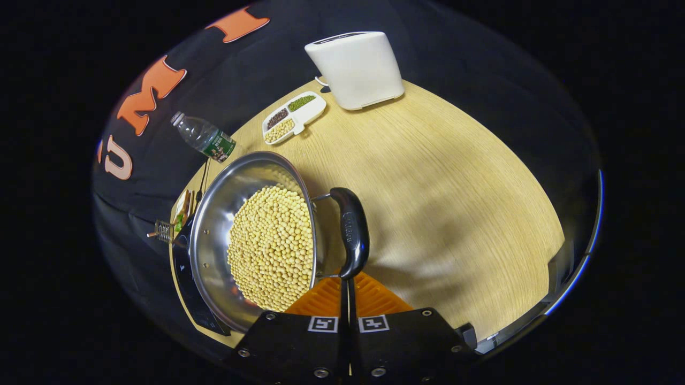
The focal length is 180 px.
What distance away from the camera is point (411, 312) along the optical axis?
2.46 inches

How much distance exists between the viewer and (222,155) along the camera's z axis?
0.874 feet

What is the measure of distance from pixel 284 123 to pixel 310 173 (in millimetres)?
166

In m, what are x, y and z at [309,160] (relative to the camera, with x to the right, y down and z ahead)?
(-0.055, -0.065, 0.262)

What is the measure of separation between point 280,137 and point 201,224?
24.6 centimetres

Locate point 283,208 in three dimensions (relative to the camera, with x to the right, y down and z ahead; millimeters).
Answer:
(-84, 19, 226)

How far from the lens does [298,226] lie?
0.205m

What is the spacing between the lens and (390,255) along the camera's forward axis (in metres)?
0.164

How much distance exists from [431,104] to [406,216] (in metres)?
0.217

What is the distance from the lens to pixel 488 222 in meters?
0.133

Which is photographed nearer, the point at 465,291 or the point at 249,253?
the point at 465,291

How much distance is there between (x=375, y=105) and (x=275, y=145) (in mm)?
217

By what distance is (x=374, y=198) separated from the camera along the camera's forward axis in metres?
0.197

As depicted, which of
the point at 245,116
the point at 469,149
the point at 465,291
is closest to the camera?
the point at 465,291

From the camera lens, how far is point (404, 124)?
0.729 ft

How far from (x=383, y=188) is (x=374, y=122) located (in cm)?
13.1

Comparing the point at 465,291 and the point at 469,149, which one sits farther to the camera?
the point at 469,149

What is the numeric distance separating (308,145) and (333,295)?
10.15 inches

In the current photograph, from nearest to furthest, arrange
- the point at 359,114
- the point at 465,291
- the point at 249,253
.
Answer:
the point at 465,291 < the point at 249,253 < the point at 359,114

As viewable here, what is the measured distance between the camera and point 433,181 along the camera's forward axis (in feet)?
0.579

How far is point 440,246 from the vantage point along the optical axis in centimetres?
14.7

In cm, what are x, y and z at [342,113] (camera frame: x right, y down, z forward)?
(-0.3, -17.4, 28.5)

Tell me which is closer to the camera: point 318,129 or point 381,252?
point 381,252
